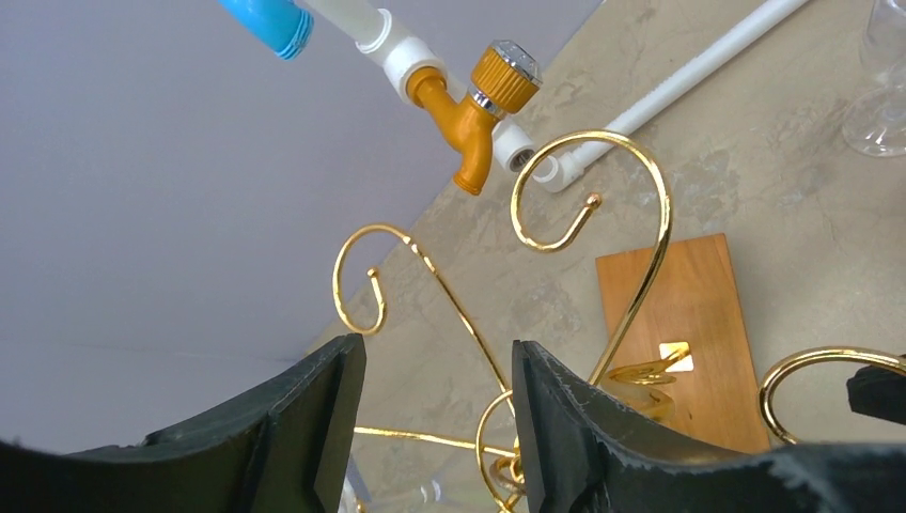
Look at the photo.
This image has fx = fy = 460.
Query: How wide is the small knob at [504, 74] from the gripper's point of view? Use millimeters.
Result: 37
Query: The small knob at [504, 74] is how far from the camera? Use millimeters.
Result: 259
